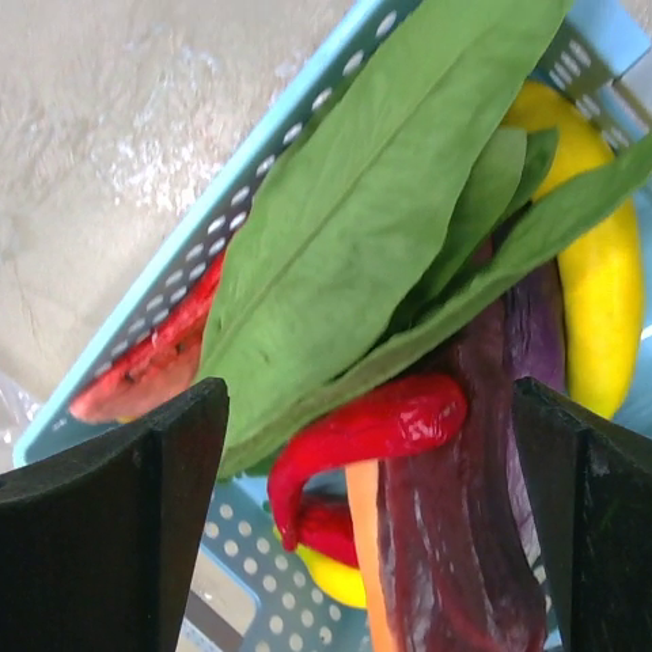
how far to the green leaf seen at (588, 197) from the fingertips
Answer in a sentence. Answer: Distance from the claw tips to the green leaf seen at (588, 197) is estimated at 7.7 cm.
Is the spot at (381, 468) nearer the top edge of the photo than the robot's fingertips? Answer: No.
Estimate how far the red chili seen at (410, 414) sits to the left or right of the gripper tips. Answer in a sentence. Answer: Measured left/right from the fingertips, the red chili seen at (410, 414) sits 1.4 cm right.
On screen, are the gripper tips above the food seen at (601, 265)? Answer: No.
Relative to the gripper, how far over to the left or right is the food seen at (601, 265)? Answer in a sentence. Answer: Measured sideways from the fingers, the position of the food seen at (601, 265) is 8.6 cm right.
